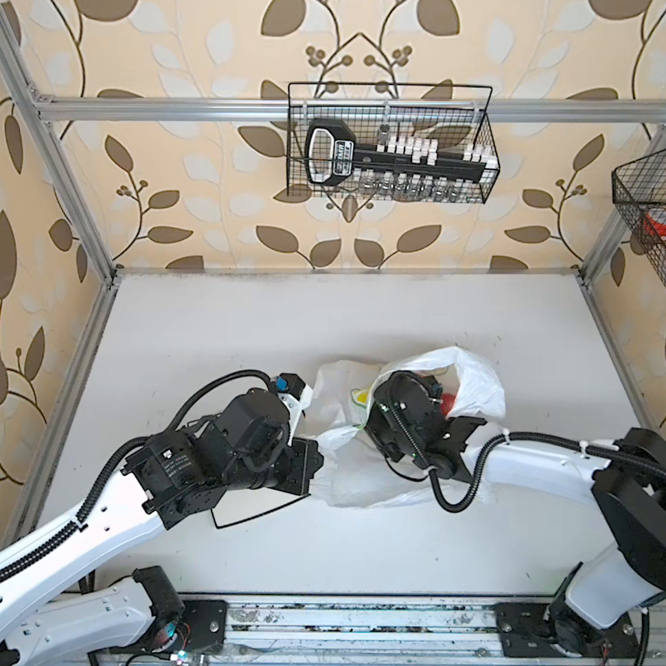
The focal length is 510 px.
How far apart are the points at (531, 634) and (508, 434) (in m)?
0.372
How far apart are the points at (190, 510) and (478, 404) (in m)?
0.430
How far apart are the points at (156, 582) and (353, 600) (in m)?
0.301
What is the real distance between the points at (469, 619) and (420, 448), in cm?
30.6
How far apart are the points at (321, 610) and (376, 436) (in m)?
0.279
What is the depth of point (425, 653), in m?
0.743
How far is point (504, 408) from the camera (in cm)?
72.4
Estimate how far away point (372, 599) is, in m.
0.779
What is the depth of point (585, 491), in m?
0.474
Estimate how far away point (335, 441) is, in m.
0.712
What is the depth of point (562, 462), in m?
0.522
